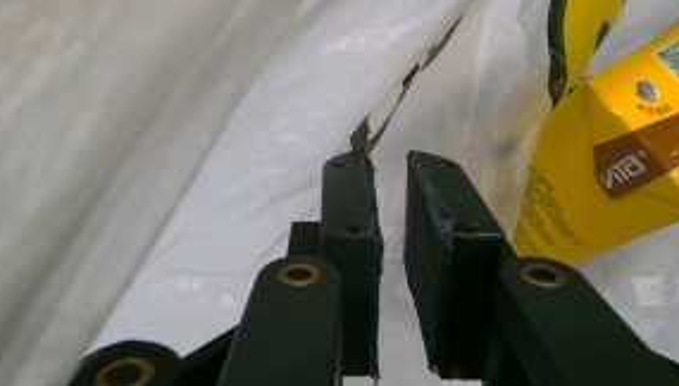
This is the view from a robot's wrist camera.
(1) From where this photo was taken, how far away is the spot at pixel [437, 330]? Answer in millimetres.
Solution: 82mm
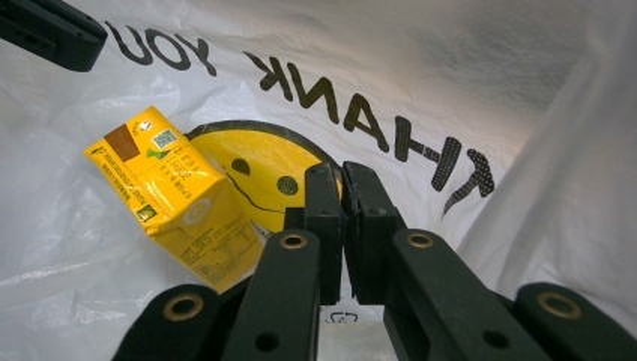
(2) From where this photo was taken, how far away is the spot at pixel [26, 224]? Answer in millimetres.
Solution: 253mm
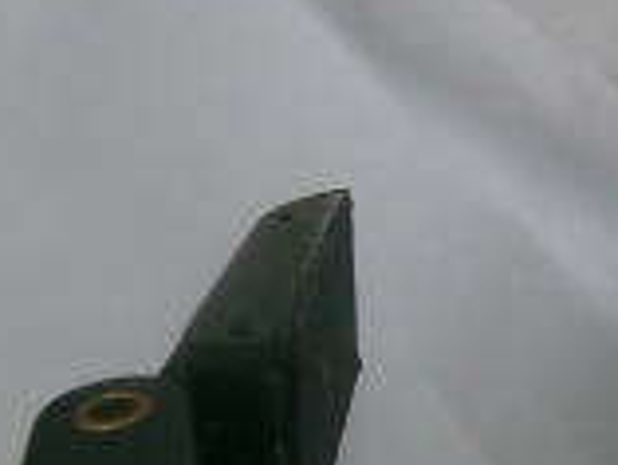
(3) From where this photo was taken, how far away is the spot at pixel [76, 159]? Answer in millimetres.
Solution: 170mm
